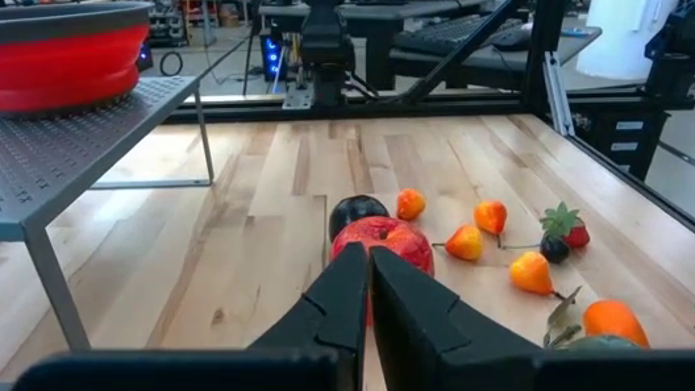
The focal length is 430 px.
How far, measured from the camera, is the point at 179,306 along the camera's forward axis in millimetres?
376

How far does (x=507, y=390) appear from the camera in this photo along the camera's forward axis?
0.042 m

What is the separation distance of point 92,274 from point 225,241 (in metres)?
0.133

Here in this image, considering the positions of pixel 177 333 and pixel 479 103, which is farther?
pixel 479 103

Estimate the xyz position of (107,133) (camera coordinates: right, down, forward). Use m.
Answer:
(-0.199, -0.051, 0.341)

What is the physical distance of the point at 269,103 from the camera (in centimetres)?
85.0

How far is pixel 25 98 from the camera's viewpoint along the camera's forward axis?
1.196ft

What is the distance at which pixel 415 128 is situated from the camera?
725mm

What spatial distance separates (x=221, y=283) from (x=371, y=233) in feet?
0.551

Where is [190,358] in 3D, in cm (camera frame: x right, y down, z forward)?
(-1.3, 1.3, 3.4)

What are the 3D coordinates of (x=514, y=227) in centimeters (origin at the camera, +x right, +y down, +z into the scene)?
(18.5, 3.5, 48.4)

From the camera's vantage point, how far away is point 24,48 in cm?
33.7

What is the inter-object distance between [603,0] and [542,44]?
2851 mm

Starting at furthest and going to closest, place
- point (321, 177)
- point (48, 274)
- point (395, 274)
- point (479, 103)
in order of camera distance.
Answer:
point (479, 103) → point (321, 177) → point (48, 274) → point (395, 274)

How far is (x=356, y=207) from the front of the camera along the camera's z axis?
39.6cm

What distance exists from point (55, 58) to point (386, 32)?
5.201 feet

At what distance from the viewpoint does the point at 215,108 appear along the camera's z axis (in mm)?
807

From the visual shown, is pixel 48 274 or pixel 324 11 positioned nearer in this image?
pixel 48 274

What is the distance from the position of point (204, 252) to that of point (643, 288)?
1.377 ft

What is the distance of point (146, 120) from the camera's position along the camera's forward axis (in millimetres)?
372

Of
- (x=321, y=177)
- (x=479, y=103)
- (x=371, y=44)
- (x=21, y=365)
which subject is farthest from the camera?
(x=371, y=44)

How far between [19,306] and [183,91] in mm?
258
